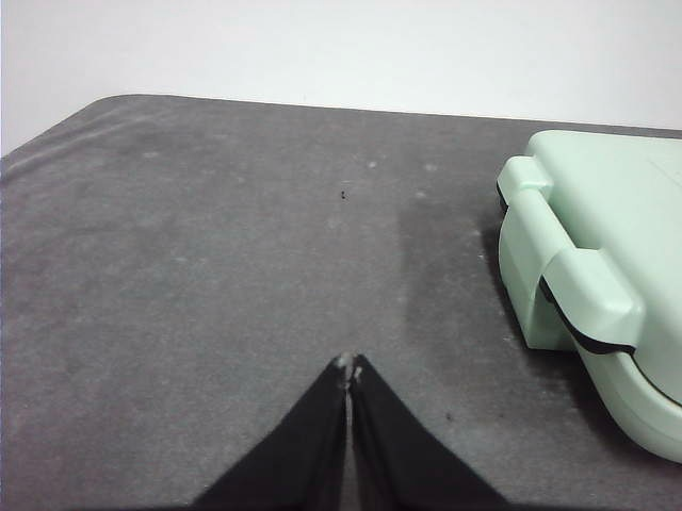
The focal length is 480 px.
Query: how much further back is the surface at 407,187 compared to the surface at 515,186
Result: around 163 mm
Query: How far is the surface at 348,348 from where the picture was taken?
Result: around 292 mm
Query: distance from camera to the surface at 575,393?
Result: around 271 mm
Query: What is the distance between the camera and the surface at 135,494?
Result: around 211 mm
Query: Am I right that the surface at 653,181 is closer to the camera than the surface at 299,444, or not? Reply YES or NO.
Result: NO
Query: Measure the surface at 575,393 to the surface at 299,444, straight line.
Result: around 238 mm
